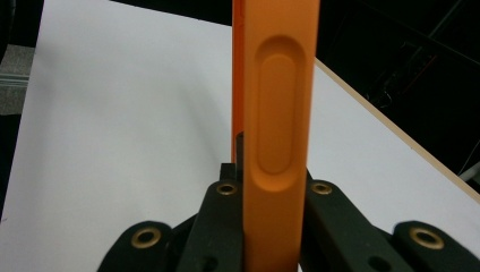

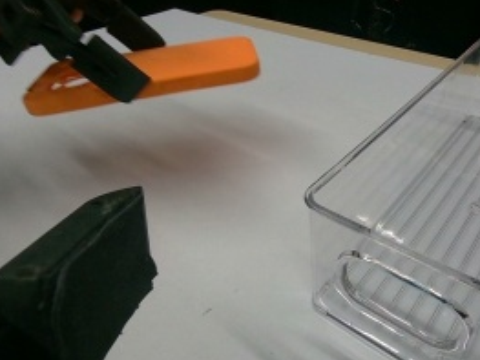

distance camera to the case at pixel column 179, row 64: 270 millimeters
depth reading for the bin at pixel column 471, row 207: 244 millimeters
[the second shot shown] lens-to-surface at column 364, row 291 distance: 167 millimeters
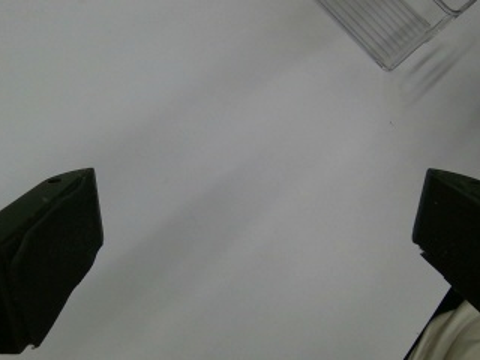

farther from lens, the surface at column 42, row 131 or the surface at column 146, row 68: The surface at column 146, row 68
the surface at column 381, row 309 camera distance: 232 millimeters
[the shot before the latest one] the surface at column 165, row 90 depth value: 257 millimeters
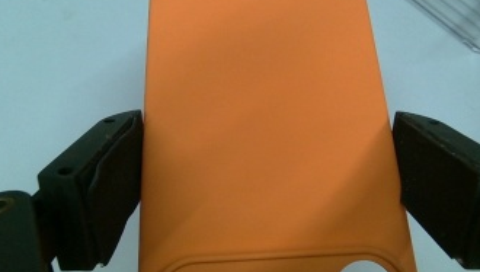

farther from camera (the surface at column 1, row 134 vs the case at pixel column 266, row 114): The surface at column 1, row 134
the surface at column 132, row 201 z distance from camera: 88 millimeters
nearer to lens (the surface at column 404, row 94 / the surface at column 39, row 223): The surface at column 39, row 223
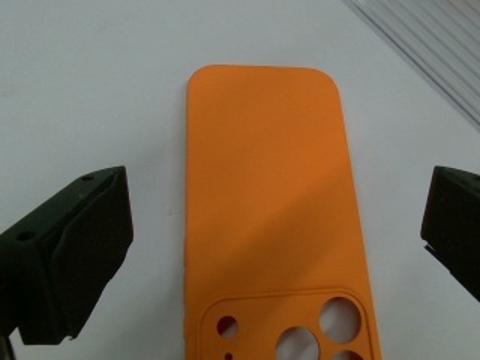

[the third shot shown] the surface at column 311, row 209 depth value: 243 millimeters
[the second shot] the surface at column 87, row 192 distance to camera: 308 millimeters
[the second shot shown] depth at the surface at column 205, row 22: 639 millimeters
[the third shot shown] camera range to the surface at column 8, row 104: 212 millimeters
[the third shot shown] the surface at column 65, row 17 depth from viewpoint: 243 millimeters
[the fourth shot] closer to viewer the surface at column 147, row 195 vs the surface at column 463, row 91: The surface at column 147, row 195
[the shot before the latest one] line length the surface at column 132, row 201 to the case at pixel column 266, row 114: 45 millimeters
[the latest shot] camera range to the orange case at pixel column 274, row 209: 138 millimeters
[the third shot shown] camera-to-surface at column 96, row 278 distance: 193 millimeters
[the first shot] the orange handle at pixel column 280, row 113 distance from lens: 48 millimeters
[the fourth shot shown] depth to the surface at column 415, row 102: 190 millimeters
